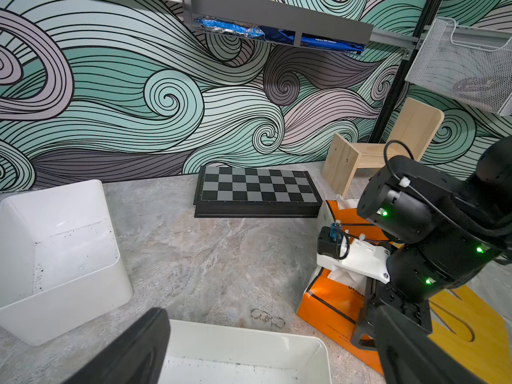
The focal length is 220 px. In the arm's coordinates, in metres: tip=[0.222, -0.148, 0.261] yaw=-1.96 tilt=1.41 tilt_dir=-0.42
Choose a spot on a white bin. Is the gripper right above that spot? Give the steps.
White bin: pixel (233, 345)
Where the gripper would land: below the image
Offset right in the image ~ -0.017 m
Offset up in the image ~ 0.065 m
Image right, in the arm's axes = (cos(yaw), sin(yaw)) = (cos(-1.96), sin(-1.96)) = (-0.379, -0.925)
Image up, in the arm's axes = (-sin(yaw), cos(yaw)) = (0.925, -0.379)
Move = offset right * image right + offset up * image up = -0.017 * (-0.379, -0.925) + 0.065 * (0.925, -0.379) = (0.067, -0.009) m
Target = tip + move = (0.222, -0.148) + (0.067, -0.009) = (0.289, -0.157) m
Distance to move = sqrt(0.067**2 + (-0.009)**2) = 0.068 m
Lined up (within 0.02 m)? 0.068 >= 0.02, so no
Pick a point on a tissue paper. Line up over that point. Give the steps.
Tissue paper: pixel (346, 277)
Where the gripper would land: below the image
Offset right in the image ~ 0.134 m
Offset up in the image ~ 0.138 m
Image right, in the arm's axes = (cos(yaw), sin(yaw)) = (cos(-1.96), sin(-1.96)) = (-0.379, -0.925)
Image up, in the arm's axes = (-sin(yaw), cos(yaw)) = (0.925, -0.379)
Move = offset right * image right + offset up * image up = 0.134 * (-0.379, -0.925) + 0.138 * (0.925, -0.379) = (0.077, -0.176) m
Target = tip + move = (0.222, -0.148) + (0.077, -0.176) = (0.299, -0.324) m
Distance to move = sqrt(0.077**2 + (-0.176)**2) = 0.192 m
Lined up before the move (within 0.02 m)? 0.192 >= 0.02, so no
